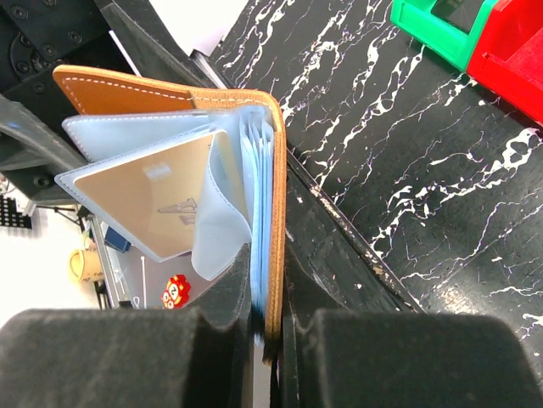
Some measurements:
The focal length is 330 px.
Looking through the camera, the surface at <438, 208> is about 0.36 m away.
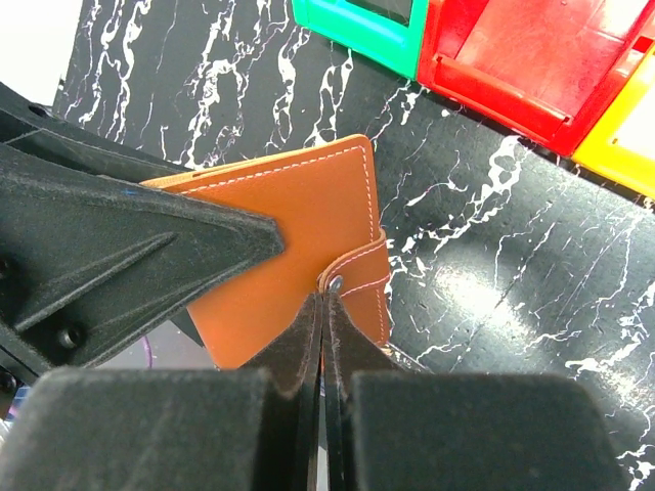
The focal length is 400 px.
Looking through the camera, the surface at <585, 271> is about 0.29 m away.
